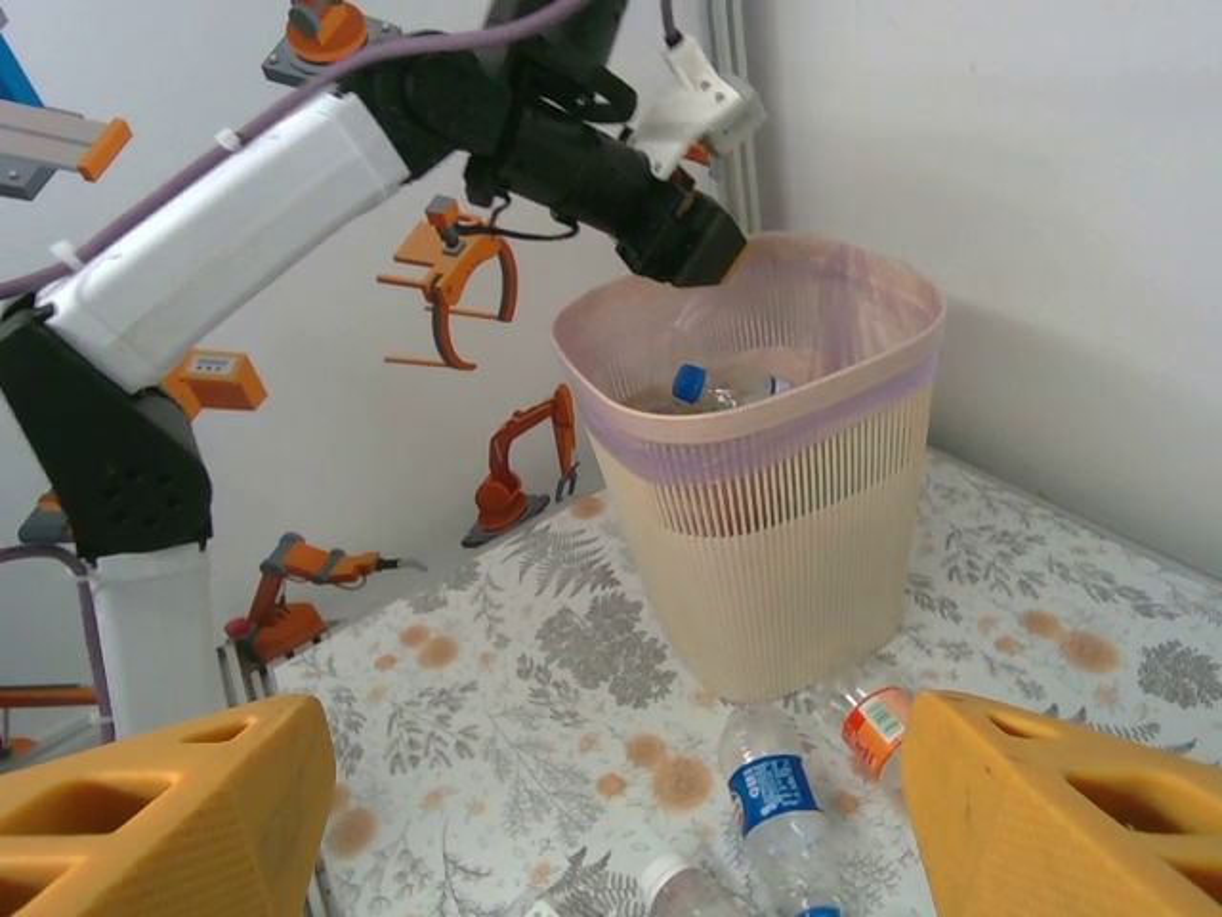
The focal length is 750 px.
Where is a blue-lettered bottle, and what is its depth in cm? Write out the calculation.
Location: (783, 822)
Edges: (741, 825), (818, 804)
Size in the image = √((818 − 741)² + (825 − 804)²) = 80 px
Physical size ≈ 5.3 cm
Depth = focal length × physical size ÷ size in the image = 750 × 5.3 ÷ 80 = 49.7 cm
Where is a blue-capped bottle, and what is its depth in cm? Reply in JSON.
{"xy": [707, 390], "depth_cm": 63.9}
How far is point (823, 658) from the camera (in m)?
0.60
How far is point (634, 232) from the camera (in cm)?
49.3
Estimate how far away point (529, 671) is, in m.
0.70
